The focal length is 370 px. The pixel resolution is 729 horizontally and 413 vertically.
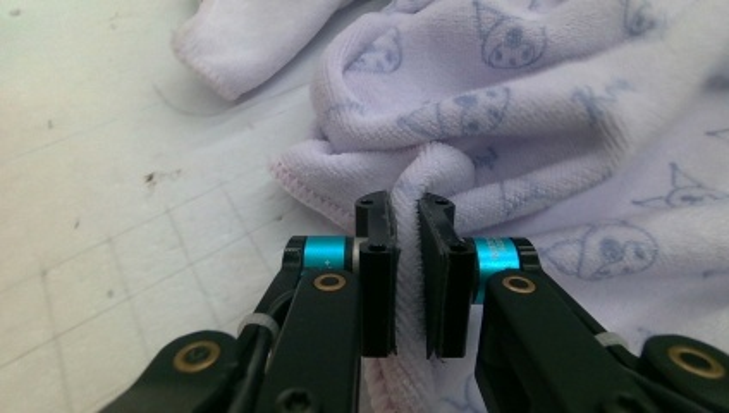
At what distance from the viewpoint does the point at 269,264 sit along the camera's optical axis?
11.8cm

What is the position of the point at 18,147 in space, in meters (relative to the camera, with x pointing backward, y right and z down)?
(-0.145, -0.135, -0.023)

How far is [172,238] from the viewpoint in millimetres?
123

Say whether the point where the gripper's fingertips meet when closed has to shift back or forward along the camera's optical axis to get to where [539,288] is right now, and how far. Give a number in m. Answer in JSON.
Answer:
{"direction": "back", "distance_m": 0.044}

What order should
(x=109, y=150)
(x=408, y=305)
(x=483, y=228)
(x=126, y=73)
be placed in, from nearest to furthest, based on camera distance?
(x=408, y=305) < (x=483, y=228) < (x=109, y=150) < (x=126, y=73)

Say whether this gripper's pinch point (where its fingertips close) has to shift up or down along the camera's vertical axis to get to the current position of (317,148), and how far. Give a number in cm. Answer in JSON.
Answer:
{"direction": "up", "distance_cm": 2.5}

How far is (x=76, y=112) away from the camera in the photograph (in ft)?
0.511

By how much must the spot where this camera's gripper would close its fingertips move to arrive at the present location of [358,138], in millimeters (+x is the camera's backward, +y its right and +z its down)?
(0, -12, -28)

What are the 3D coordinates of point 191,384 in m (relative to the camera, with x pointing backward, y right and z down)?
(-0.049, -0.023, 0.024)

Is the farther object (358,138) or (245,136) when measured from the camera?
(245,136)

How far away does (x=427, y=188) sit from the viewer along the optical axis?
0.103m

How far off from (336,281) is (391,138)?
0.176 ft

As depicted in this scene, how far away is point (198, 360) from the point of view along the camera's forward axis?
0.054 meters

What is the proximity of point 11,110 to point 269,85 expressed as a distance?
4.23 inches

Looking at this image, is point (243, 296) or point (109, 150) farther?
point (109, 150)

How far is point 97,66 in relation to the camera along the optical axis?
173 millimetres

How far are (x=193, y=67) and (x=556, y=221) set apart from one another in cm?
14.8

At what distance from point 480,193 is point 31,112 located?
0.602 ft

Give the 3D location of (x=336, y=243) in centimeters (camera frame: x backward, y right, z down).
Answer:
(-8.4, -0.6, 0.8)

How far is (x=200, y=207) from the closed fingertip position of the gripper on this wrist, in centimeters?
6.9

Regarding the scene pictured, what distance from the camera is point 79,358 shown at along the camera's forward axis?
0.334 feet

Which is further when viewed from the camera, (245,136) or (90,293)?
(245,136)

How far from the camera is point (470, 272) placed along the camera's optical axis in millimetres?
76

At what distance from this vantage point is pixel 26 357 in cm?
10.2

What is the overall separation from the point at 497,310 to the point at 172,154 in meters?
0.130

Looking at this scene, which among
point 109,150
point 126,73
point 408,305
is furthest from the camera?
point 126,73

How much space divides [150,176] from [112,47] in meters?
0.091
